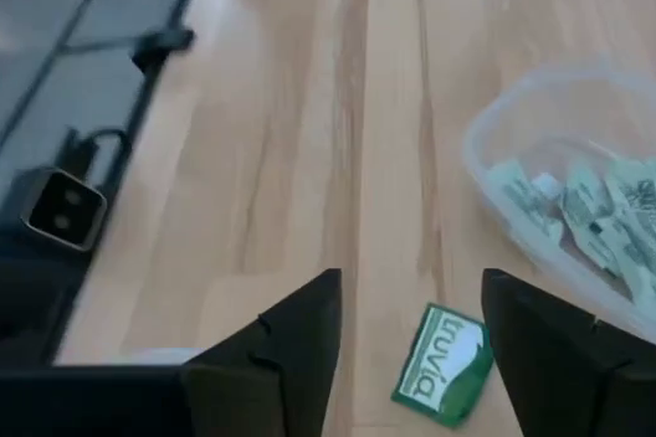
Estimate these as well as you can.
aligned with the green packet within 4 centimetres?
nope
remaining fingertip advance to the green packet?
approx. 5.9 centimetres
